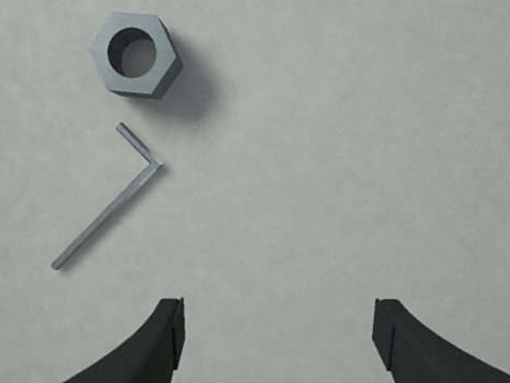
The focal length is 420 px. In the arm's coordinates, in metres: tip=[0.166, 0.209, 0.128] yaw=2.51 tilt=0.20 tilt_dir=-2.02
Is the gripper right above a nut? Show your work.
Nut: pixel (116, 46)
Going straight down, the gripper lands at: (273, 255)
Gap right in the image ≈ -0.083 m
Gap up in the image ≈ 0.112 m
Image right, in the arm's axes = (cos(yaw), sin(yaw)) = (cos(2.51), sin(2.51)) = (-0.807, 0.590)
Image up, in the arm's axes = (-sin(yaw), cos(yaw)) = (-0.590, -0.807)
Move = gap right × image right + gap up × image up = -0.083 × (-0.807, 0.590) + 0.112 × (-0.590, -0.807) = (0.001, -0.139) m
New position = tip + move = (0.166, 0.209) + (0.001, -0.139) = (0.167, 0.070) m
Distance to move = √(0.001² + (-0.139)²) = 0.139 m
Lined up (within 0.02 m)? 0.139 ≥ 0.02, so no
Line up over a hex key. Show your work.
Hex key: pixel (118, 200)
Going straight down, the gripper lands at: (273, 255)
Gap right in the image ≈ -0.085 m
Gap up in the image ≈ 0.030 m
Image right, in the arm's axes = (cos(yaw), sin(yaw)) = (cos(2.51), sin(2.51)) = (-0.807, 0.590)
Image up, in the arm's axes = (-sin(yaw), cos(yaw)) = (-0.590, -0.807)
Move = gap right × image right + gap up × image up = -0.085 × (-0.807, 0.590) + 0.030 × (-0.590, -0.807) = (0.051, -0.074) m
New position = tip + move = (0.166, 0.209) + (0.051, -0.074) = (0.217, 0.135) m
Distance to move = √(0.051² + (-0.074)²) = 0.090 m
Lined up before moving (within 0.02 m)? 0.090 ≥ 0.02, so no
